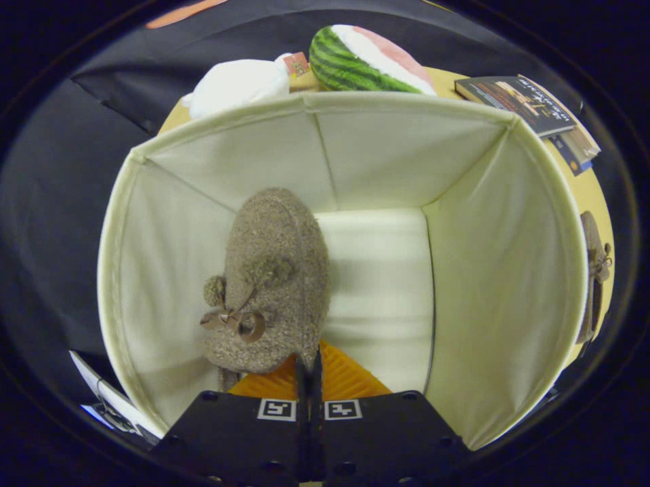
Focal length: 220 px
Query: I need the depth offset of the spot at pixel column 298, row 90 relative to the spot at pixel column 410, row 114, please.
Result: 9.0 inches
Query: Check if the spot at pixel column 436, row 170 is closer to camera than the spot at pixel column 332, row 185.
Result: yes
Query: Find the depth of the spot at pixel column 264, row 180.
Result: 5.3 inches
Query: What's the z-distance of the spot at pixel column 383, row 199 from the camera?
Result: 7.2 inches
